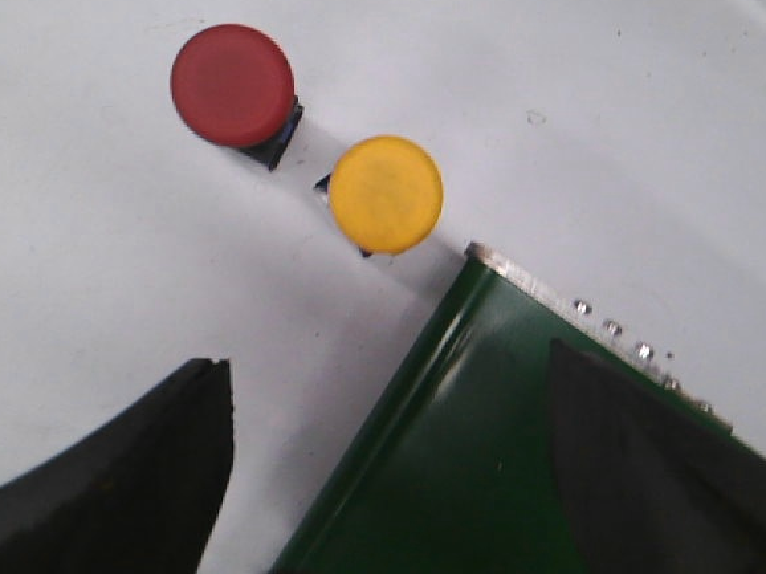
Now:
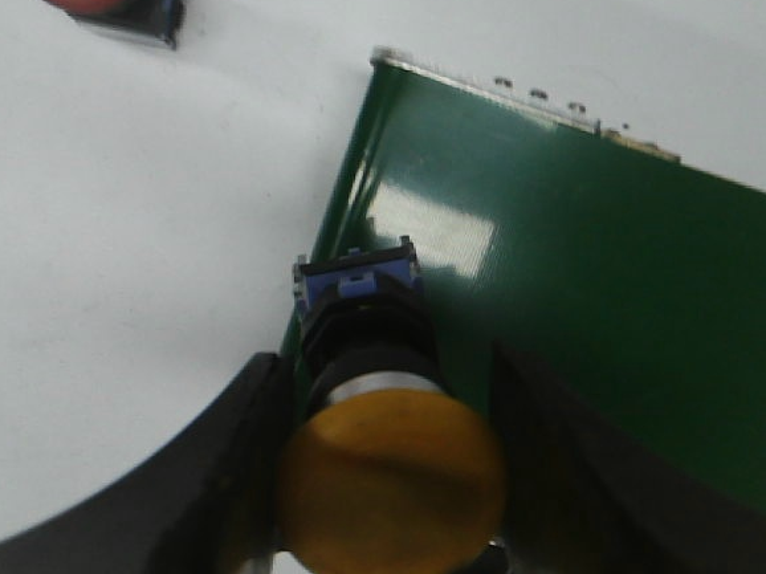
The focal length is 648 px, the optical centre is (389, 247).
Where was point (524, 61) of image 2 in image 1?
[589, 269]
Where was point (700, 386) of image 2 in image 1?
out of view
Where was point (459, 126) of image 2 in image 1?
[535, 341]
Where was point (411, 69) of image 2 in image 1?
[503, 274]
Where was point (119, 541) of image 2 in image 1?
on the gripper
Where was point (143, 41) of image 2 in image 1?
[245, 158]
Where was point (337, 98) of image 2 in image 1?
[408, 256]
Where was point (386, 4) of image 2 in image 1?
[477, 183]
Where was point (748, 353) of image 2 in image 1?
out of view
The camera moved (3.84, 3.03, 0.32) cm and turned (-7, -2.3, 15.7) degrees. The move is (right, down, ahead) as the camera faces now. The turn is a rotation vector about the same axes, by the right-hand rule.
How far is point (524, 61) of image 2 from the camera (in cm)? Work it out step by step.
Same point in image 1: (589, 269)
Lens distortion: small
With the camera's turn undone = (589, 269) rotated by (7, 2.3, -15.7) degrees = (607, 131)
Disparity in x = 607 - 524 = 83 px
Pixels from centre = 607 - 389 = 218 px
Depth = (focal length * move right - pixels from centre * move ahead) / disparity = (648 * 3.84 - 218 * 0.32) / 83 = (2488.32 - 69.76) / 83 = 2418.56 / 83 = 29.1 cm
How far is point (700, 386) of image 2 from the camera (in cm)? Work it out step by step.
Same point in image 1: out of view, so can't triangulate
Estimated depth: about 23.7 cm
